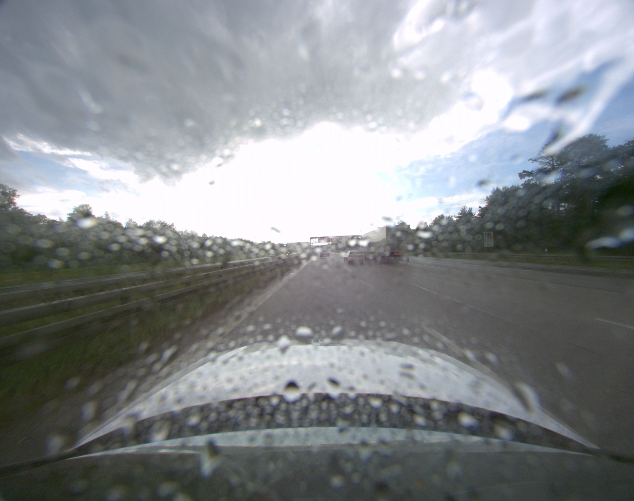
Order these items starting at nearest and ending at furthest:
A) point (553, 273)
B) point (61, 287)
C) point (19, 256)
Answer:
point (61, 287) < point (553, 273) < point (19, 256)

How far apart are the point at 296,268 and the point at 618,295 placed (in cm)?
1761

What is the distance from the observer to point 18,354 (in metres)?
2.53

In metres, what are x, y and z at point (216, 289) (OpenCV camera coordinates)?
(-2.98, 1.13, 6.73)

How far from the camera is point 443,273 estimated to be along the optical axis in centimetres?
1449

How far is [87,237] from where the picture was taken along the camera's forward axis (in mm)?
51197

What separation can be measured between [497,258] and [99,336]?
34.5 metres

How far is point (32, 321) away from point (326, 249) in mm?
44671

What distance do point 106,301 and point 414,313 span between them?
603 centimetres

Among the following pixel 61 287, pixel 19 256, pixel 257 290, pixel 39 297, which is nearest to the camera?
pixel 39 297

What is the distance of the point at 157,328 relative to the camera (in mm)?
4321

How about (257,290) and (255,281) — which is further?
(255,281)

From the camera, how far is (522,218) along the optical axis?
139ft

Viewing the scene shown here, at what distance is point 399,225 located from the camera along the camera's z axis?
23.6 metres

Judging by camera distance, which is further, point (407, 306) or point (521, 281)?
point (521, 281)

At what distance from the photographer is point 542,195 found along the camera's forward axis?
35575 mm

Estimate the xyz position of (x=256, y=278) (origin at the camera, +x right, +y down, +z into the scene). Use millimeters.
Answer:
(-2947, 1333, 10766)

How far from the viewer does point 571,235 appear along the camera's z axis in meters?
30.8

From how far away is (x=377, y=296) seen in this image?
25.8 ft

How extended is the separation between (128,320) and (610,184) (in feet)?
132

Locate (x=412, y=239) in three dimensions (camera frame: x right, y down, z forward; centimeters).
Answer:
(907, -97, 2358)

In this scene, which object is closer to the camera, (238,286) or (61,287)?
(61,287)

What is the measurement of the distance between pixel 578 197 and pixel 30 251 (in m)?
89.1
